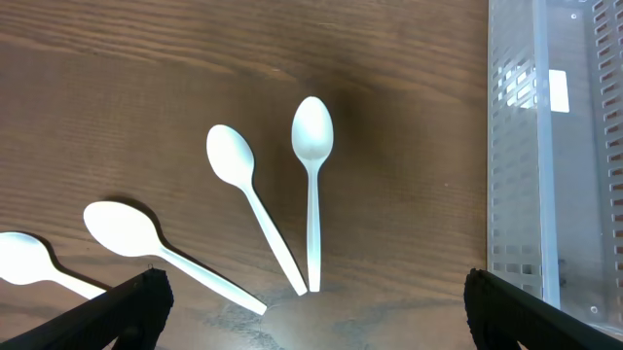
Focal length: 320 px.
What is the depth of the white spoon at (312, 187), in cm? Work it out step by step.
True size ≈ 17.0 cm
Opposite edges: (312, 96), (312, 291)
Apparent size = 291 − 96 = 195 px
Distance from the camera = focal length × true size ÷ apparent size = 320 × 17.0 ÷ 195 = 27.9 cm
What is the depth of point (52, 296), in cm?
25.4
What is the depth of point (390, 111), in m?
0.301
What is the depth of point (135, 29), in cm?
31.2
